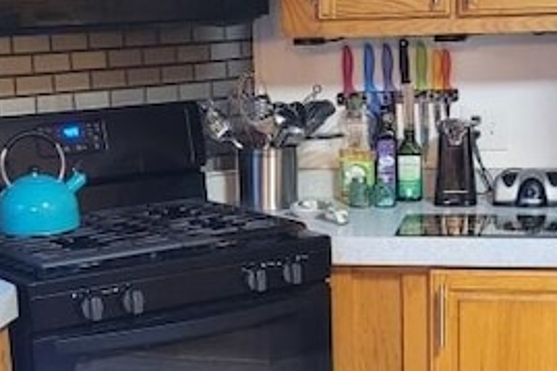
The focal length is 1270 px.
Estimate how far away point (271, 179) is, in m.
3.496
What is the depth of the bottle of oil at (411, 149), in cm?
356.8
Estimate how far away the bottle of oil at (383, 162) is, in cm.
357.6
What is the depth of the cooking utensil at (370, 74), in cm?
366.0
